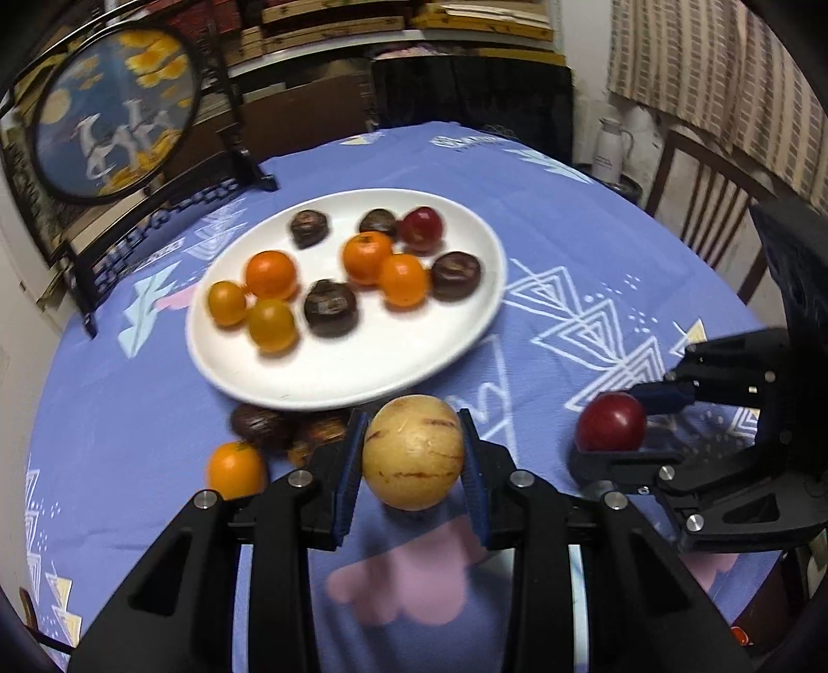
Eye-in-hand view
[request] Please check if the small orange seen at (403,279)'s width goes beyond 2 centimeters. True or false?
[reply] True.
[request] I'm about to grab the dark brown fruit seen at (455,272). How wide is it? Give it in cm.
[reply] 3.6 centimeters.
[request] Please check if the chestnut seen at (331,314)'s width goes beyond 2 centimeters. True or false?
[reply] True.
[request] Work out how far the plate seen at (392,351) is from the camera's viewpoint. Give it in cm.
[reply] 20.8 centimeters.
